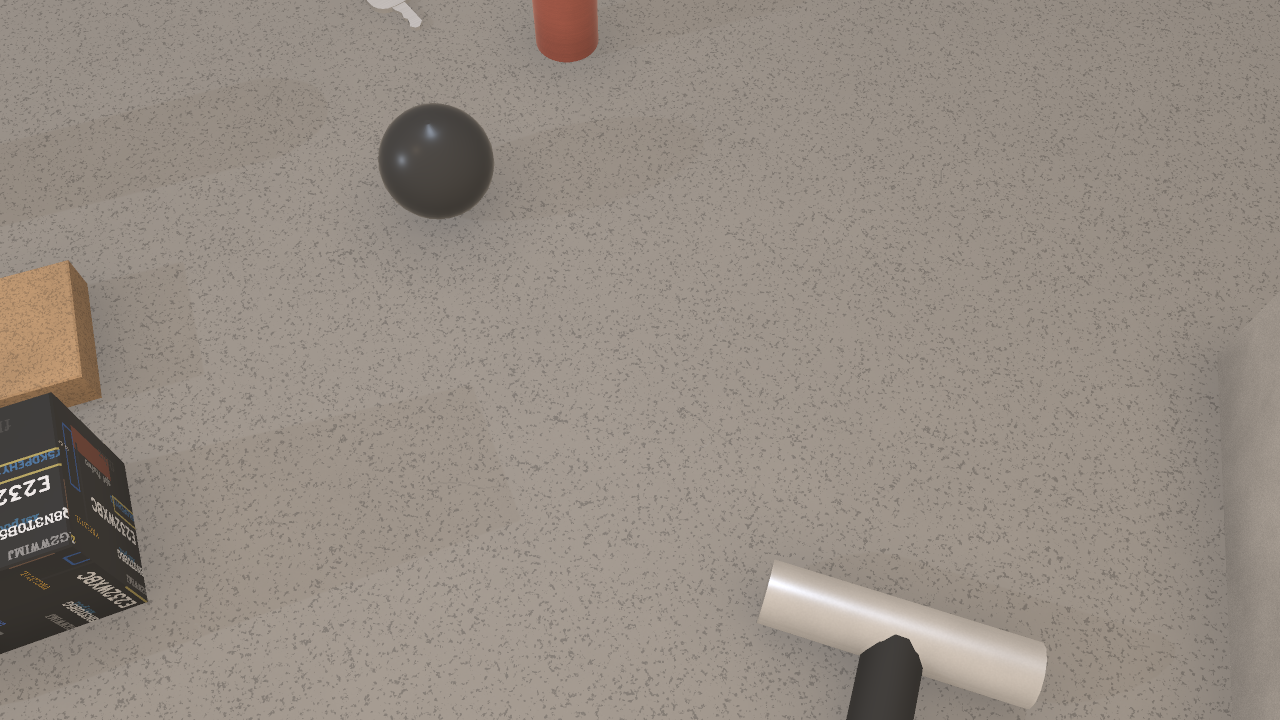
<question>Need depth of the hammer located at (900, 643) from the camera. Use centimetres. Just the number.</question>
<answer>40.5</answer>
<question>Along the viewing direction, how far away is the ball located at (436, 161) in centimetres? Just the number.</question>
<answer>49.0</answer>
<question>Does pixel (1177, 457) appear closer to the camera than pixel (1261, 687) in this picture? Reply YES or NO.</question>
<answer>NO.</answer>
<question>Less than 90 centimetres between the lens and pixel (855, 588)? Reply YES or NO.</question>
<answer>YES.</answer>
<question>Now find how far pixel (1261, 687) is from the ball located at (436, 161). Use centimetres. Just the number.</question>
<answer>41.1</answer>
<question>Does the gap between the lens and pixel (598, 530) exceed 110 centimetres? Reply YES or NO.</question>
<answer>NO.</answer>
